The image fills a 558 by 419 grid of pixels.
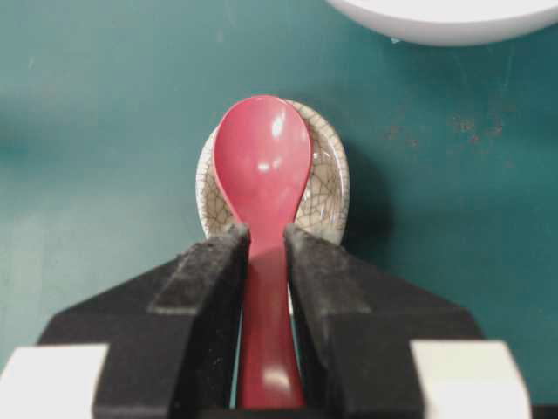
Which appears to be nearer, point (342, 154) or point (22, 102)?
point (342, 154)

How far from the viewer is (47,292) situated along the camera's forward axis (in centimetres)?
26.3

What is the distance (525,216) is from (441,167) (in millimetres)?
38

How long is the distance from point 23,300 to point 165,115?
0.110 metres

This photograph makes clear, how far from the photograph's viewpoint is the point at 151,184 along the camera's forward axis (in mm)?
269

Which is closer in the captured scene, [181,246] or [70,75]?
[181,246]

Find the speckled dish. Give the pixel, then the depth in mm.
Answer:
(324, 187), 229 mm

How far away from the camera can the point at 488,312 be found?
21.5 cm

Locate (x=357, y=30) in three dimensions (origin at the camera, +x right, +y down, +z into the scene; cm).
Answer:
(3.9, -8.9, 26.8)

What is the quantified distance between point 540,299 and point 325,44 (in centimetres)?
14.8

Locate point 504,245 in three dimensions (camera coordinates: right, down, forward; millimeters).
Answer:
(89, 11, 221)

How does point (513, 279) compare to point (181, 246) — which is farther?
point (181, 246)

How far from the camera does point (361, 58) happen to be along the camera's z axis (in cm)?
26.3

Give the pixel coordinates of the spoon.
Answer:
(262,175)

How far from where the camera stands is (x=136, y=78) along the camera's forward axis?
0.290 m

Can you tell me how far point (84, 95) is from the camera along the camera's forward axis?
29.5 centimetres

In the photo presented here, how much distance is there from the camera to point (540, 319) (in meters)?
0.210

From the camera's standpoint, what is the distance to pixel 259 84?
0.892ft
